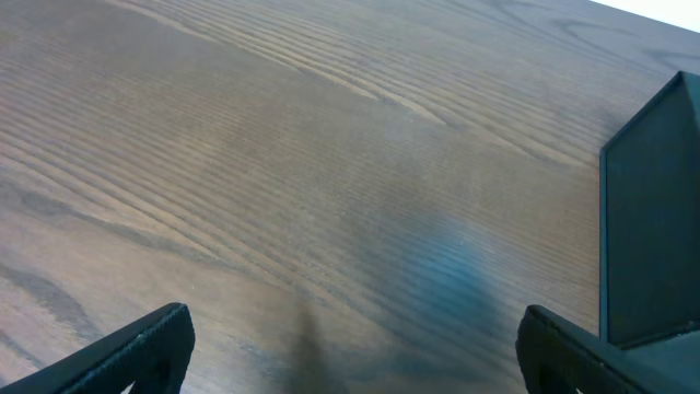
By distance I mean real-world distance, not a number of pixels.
est. distance the point at (151, 53) to the point at (547, 284)	35.6 cm
the point at (489, 204) range from camera	25.5 cm
depth to the point at (39, 58)	28.2 cm
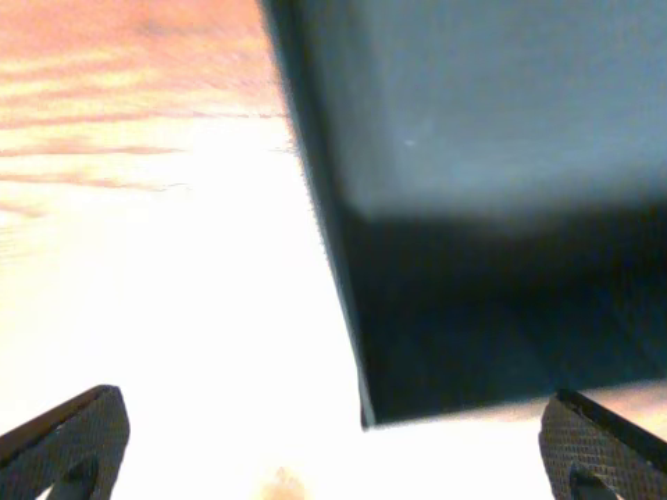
est. distance the point at (328, 446) to the point at (573, 89)	25.9 cm
the point at (514, 467) range from camera	31.9 cm
depth to the point at (573, 89)	19.8 cm
